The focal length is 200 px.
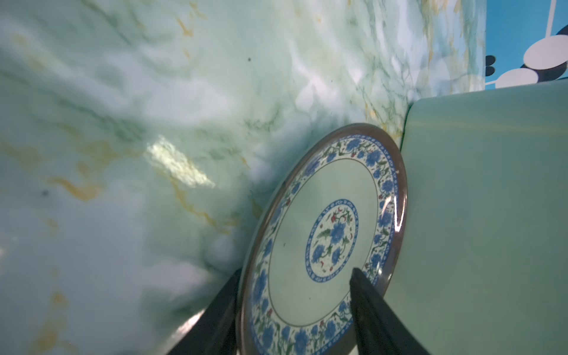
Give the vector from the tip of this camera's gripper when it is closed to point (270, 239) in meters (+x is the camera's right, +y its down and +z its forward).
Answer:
(-0.011, -0.017, 0.003)

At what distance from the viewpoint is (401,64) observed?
0.162 m

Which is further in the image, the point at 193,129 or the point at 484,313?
the point at 484,313

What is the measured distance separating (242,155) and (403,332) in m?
0.081

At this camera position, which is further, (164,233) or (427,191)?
(427,191)

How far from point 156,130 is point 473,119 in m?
0.201

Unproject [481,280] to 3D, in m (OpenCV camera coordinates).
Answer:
(0.129, 0.074, 0.137)

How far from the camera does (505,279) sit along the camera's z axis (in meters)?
0.128

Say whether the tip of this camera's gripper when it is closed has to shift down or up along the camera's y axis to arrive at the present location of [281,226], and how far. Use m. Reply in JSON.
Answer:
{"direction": "up", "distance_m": 0.021}

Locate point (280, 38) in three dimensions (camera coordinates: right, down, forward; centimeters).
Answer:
(-0.6, -5.4, 9.0)

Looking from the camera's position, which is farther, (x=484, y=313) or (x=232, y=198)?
(x=484, y=313)

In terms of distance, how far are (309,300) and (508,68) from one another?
52.6 cm

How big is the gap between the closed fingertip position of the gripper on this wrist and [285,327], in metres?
0.044

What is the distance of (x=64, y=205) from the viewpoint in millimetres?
56

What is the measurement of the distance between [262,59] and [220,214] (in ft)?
0.214

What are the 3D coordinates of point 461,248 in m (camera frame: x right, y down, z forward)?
(0.124, 0.057, 0.147)

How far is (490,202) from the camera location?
0.137 m

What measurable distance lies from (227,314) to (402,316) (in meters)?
0.177

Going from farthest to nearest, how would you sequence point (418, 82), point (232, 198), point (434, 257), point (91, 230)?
point (418, 82) > point (434, 257) > point (232, 198) > point (91, 230)

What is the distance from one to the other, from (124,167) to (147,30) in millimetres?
41

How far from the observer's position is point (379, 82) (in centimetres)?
14.5

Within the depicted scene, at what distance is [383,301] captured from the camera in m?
0.073

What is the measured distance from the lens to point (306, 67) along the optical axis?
4.01 inches

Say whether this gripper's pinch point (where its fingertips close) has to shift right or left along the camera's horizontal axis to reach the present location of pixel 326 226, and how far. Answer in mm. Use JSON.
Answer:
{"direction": "right", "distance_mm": 21}

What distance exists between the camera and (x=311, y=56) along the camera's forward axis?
0.102m

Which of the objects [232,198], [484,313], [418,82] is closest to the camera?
[232,198]

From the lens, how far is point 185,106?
2.79 inches
